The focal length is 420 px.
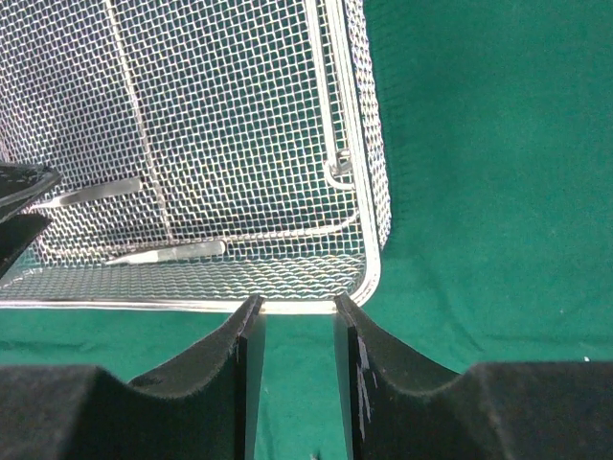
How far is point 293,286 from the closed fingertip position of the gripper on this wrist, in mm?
81

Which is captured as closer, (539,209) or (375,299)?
(539,209)

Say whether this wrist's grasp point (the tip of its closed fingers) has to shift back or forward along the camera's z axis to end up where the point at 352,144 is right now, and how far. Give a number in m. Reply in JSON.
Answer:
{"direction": "forward", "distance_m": 0.023}

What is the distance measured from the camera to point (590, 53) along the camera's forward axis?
18.7cm

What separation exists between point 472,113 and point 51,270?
0.353 m

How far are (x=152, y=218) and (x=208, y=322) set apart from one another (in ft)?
0.294

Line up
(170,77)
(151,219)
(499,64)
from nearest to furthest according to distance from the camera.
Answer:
(499,64) → (170,77) → (151,219)

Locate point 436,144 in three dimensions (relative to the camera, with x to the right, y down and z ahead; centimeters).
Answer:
(6.9, -4.6, 22.2)

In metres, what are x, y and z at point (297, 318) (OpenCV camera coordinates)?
(-0.007, 0.062, 0.289)

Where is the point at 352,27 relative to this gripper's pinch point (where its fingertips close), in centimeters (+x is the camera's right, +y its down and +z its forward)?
(2.2, -11.3, 2.6)

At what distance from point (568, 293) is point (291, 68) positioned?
196mm

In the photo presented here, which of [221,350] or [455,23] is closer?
[221,350]

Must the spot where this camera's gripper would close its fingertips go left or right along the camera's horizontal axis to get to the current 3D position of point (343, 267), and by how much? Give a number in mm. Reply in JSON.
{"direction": "right", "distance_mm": 23}

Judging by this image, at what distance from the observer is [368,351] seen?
9.0cm

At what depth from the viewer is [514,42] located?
7.73 inches

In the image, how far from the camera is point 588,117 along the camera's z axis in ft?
0.636

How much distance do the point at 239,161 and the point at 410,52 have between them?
12.0cm

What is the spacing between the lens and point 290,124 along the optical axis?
24.7 cm

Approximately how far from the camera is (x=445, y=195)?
228 mm

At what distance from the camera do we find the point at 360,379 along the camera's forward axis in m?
0.083

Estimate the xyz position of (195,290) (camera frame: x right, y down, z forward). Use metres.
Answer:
(-0.068, 0.037, 0.253)

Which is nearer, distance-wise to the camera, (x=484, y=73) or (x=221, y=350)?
(x=221, y=350)

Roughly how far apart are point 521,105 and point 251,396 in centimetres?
18.5

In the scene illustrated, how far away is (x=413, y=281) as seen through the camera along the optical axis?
24.9 centimetres

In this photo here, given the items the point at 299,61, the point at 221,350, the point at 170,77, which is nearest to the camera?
the point at 221,350

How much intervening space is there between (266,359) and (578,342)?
201 millimetres

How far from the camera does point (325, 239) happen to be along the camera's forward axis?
0.263 meters
